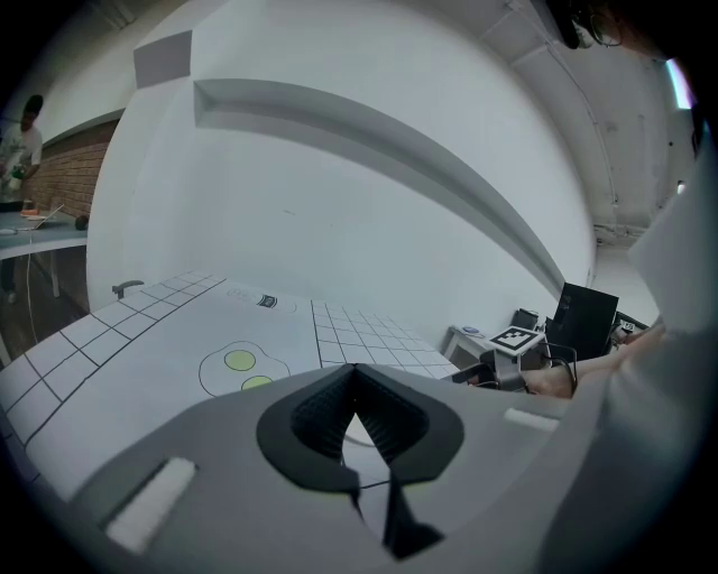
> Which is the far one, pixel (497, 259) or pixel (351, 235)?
pixel (497, 259)
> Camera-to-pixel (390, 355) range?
roughly 35.5 cm
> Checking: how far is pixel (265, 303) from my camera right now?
roughly 40.3 cm
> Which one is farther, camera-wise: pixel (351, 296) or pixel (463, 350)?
pixel (463, 350)
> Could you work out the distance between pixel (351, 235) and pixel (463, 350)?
roughly 81.6 cm
